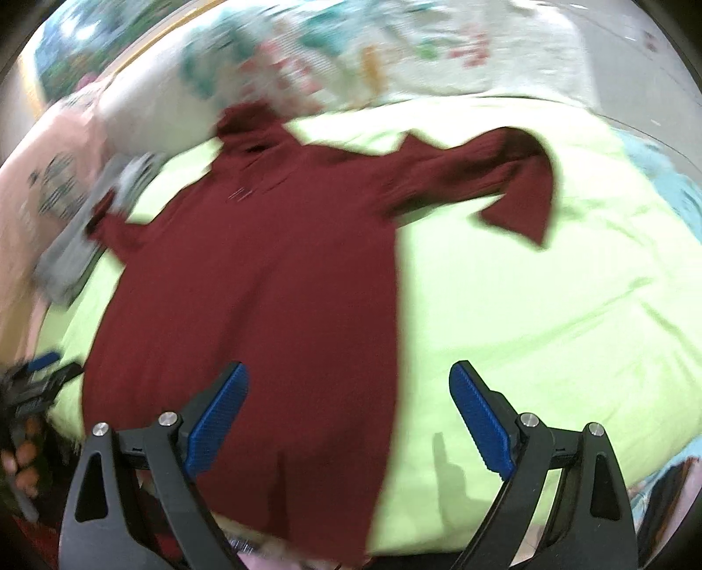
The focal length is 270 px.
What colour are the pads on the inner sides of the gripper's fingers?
Blue
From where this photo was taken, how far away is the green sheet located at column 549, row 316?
18.7 cm from the camera.
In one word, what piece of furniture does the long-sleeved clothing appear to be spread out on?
Bed
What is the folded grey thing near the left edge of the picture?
It is a folded piece of grey fabric.
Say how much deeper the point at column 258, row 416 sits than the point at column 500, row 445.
Roughly 13.0 cm.
